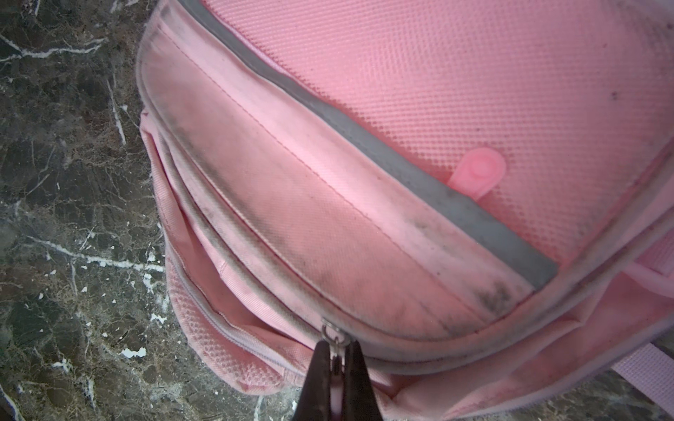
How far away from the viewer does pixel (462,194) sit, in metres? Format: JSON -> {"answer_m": 0.08}
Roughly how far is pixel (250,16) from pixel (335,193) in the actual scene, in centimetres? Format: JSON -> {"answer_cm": 10}
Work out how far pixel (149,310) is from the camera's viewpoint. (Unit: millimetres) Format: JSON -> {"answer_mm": 240}
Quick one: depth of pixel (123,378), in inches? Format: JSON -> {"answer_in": 9}
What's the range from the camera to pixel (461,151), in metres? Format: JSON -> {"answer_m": 0.08}
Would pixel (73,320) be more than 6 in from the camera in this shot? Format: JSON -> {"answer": true}
